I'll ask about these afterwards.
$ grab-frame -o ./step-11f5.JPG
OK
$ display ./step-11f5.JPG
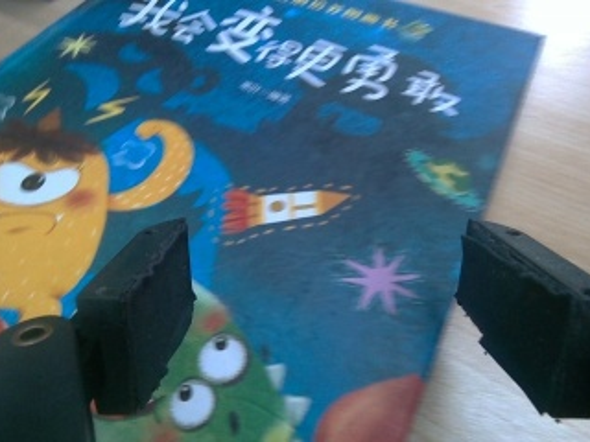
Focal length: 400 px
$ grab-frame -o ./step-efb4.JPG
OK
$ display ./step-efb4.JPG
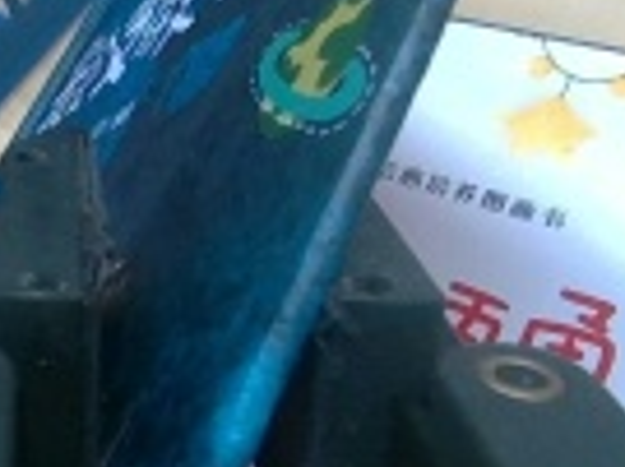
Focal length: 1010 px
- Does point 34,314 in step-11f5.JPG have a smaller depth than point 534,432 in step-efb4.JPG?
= no
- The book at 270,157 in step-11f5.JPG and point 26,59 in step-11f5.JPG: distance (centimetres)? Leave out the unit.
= 13.3
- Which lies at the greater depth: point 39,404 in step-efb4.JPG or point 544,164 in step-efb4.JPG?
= point 544,164 in step-efb4.JPG
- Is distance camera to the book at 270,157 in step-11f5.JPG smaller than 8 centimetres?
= no
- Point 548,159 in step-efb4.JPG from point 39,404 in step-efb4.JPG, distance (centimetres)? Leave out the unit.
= 22.6
